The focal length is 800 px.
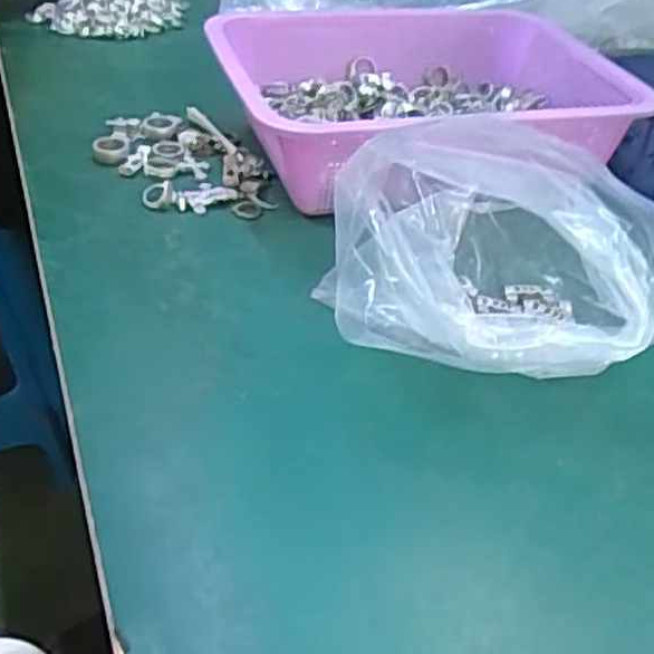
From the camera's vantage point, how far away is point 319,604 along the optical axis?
0.327 m

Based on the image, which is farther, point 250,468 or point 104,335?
point 104,335

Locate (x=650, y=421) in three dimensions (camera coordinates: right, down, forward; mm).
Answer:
(174, 51, 417)

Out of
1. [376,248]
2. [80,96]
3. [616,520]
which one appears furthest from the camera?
[80,96]

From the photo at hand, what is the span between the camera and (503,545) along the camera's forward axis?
1.153 feet

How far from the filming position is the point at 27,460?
125.1 cm

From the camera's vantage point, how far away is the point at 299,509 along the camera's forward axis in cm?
36.7

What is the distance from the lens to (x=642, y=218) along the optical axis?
1.241 ft

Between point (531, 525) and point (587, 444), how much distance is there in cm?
6.5

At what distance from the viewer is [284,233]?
1.782 ft

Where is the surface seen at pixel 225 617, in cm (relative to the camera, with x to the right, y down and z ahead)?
(-4.0, 11.5, 31.9)

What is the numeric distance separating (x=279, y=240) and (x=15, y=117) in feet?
0.874

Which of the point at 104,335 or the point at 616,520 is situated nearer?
the point at 616,520

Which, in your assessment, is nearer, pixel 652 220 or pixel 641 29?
pixel 652 220

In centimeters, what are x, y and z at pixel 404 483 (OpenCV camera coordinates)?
(3.7, 7.5, 37.8)

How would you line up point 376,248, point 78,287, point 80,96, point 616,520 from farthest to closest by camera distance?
point 80,96 → point 78,287 → point 376,248 → point 616,520

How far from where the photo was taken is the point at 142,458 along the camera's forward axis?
0.384m

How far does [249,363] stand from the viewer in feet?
1.428

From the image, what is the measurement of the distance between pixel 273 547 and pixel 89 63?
569mm

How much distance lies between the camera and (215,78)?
2.440 feet

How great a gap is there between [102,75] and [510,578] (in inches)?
23.73

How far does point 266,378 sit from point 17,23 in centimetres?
54.9

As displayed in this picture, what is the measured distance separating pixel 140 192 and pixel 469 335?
28.8 centimetres
